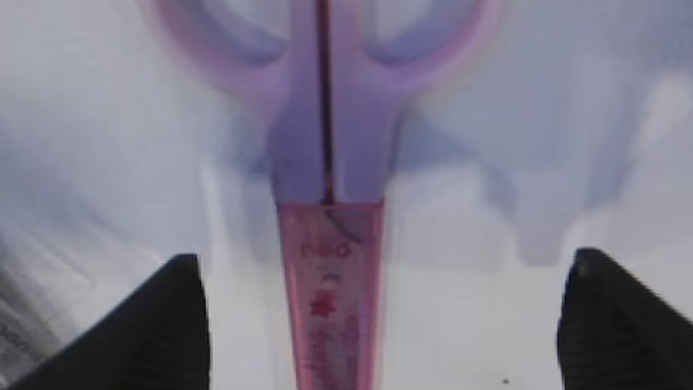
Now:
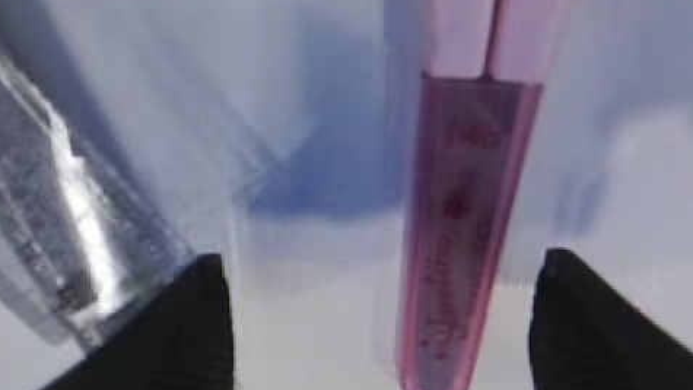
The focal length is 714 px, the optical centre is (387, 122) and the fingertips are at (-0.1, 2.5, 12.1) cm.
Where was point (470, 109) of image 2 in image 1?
[320, 228]
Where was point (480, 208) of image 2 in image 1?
[345, 305]
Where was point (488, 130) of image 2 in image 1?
[338, 243]
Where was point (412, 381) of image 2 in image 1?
out of view
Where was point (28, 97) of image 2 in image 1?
out of view
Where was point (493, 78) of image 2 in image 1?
[335, 200]
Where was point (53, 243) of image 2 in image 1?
out of view
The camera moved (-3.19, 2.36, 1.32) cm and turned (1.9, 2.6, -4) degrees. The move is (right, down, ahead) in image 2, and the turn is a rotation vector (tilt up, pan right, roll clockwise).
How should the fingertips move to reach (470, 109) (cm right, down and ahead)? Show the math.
Same point in image 1: (320, 228)
Lens distortion: small
With the camera's turn undone = (320, 228) rotated by (-1.9, -2.6, 4) degrees = (279, 247)
Parallax in x = 279 − 470 = -191 px
Pixels from centre = 279 − 387 = -108 px
Depth = (focal length × move right − pixels from centre × move ahead) ÷ parallax = (714 × (-3.19) − (-108) × 1.32) ÷ (-191) = (-2277.66 − (-142.56)) ÷ (-191) = -2135.1 ÷ (-191) = 11.2 cm
Right of the camera = (x − centre x) × depth ÷ focal length = (470 − 387) × 11.2 ÷ 714 = 1.3 cm
Down from the camera = (y − centre y) × depth ÷ focal length = (109 − 122) × 11.2 ÷ 714 = -0.2 cm
From the fingertips = (right, down, depth) − fingertips = (1.3, -0.2, 11.2) − (-0.1, 2.5, 12.1) = (1.4, -2.7, -0.9) cm
If I closed now, would that point be between the fingertips? no
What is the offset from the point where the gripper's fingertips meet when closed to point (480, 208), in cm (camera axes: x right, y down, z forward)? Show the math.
Same point in image 1: (345, 305)
Lens distortion: small
With the camera's turn undone = (345, 305) rotated by (-1.9, -2.6, 4) degrees = (298, 327)
Parallax in x = 298 − 480 = -182 px
Pixels from centre = 298 − 387 = -89 px
Depth = (focal length × move right − pixels from centre × move ahead) ÷ parallax = (714 × (-3.19) − (-89) × 1.32) ÷ (-182) = (-2277.66 − (-117.48)) ÷ (-182) = -2160.18 ÷ (-182) = 11.9 cm
Right of the camera = (x − centre x) × depth ÷ focal length = (480 − 387) × 11.9 ÷ 714 = 1.6 cm
Down from the camera = (y − centre y) × depth ÷ focal length = (208 − 122) × 11.9 ÷ 714 = 1.4 cm
From the fingertips = (right, down, depth) − fingertips = (1.6, 1.4, 11.9) − (-0.1, 2.5, 12.1) = (1.7, -1.1, -0.2) cm
If I closed now, would that point be between the fingertips? maybe
